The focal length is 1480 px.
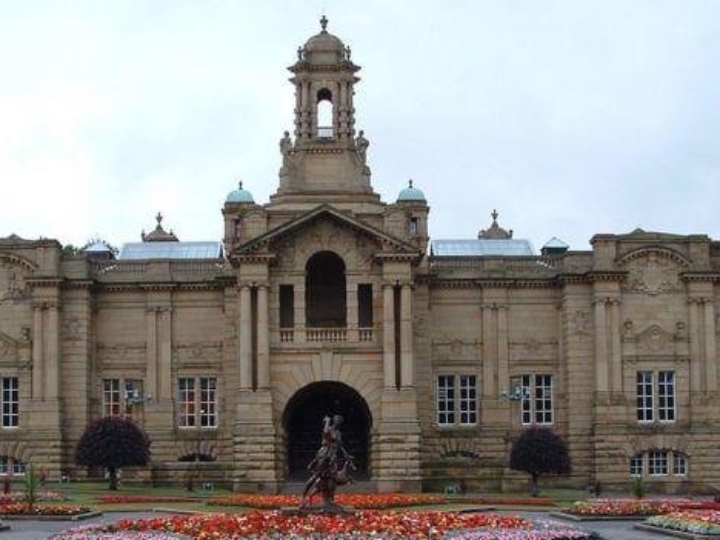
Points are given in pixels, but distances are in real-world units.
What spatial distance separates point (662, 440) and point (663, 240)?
10.4m

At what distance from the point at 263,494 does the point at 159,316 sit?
13.4 meters

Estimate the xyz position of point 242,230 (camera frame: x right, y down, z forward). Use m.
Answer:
(-5.99, -2.04, 75.14)

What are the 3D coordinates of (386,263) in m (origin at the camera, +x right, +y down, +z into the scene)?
(1.33, -0.30, 73.11)

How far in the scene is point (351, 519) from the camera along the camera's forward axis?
44567 millimetres

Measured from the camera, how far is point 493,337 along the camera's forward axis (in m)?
78.5

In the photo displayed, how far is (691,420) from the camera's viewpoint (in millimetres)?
76371

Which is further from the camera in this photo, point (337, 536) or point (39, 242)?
point (39, 242)

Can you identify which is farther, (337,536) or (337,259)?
(337,259)

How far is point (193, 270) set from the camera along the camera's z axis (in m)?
79.2

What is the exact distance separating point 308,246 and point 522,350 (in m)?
13.2

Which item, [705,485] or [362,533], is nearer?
[362,533]

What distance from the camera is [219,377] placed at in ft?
257

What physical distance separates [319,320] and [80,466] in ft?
48.4

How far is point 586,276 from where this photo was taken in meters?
76.8

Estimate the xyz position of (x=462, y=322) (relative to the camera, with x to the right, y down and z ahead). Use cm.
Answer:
(545, 278, 7882)

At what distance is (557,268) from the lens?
78924 millimetres

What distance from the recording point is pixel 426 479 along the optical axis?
237ft

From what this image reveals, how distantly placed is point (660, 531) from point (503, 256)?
3486 cm

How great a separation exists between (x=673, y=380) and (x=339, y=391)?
57.0 feet

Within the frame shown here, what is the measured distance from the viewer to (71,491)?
66.9 meters
